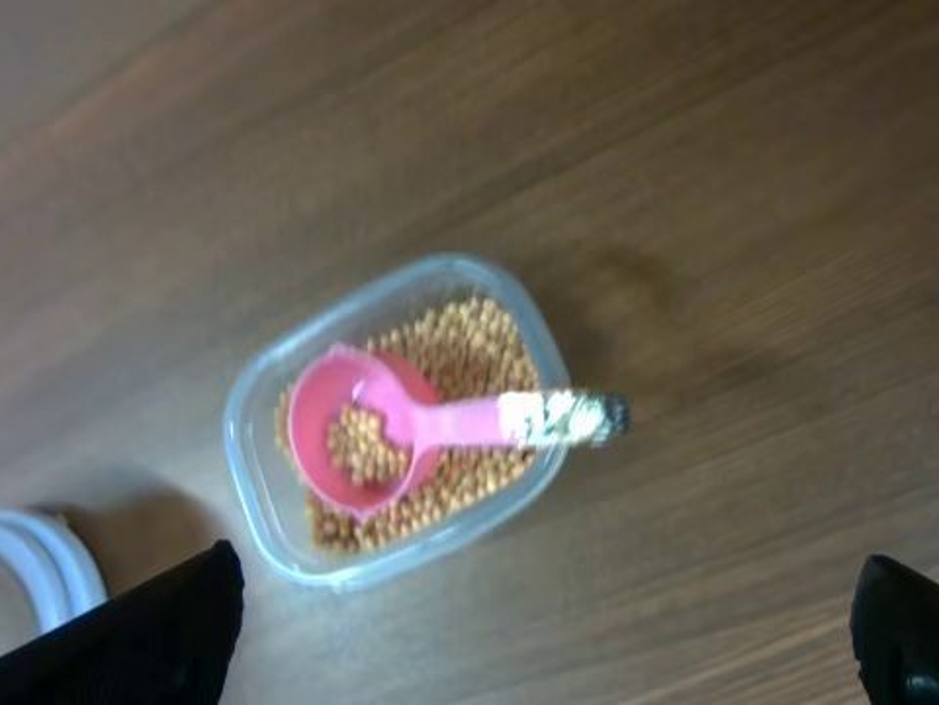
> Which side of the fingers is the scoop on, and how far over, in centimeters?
The left-right offset of the scoop with respect to the end effector is 0.4 cm to the right.
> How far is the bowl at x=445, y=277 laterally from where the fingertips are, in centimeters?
The lateral shift required before the jaws line up with the bowl is 4.8 cm to the left.
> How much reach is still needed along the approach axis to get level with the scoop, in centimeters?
The forward offset of the scoop from the gripper's fingertips along the approach axis is 14.4 cm.
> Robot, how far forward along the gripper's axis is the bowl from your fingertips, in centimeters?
For the fingertips to be even with the bowl, the arm must advance 20.2 cm.
